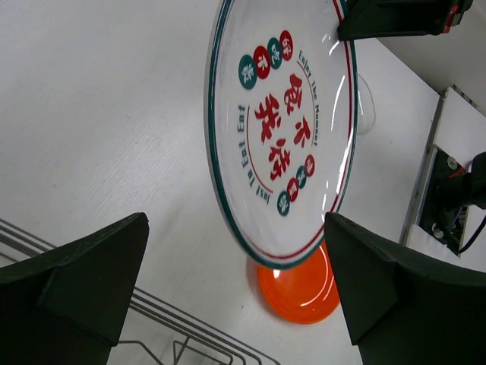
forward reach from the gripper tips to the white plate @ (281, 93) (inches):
3.4
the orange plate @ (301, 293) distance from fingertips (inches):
12.7
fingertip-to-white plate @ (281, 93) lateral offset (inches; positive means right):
1.2
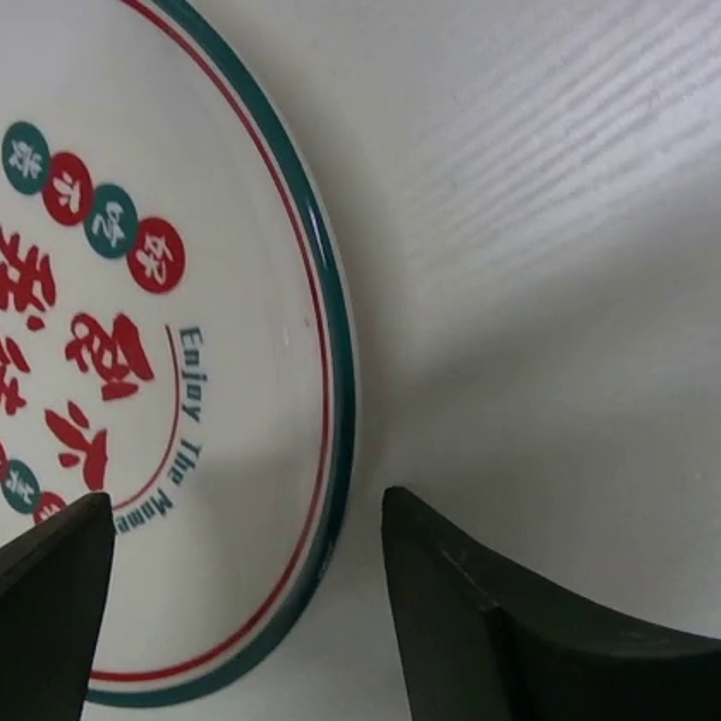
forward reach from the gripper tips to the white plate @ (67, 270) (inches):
2.9
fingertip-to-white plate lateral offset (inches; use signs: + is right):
-2.0
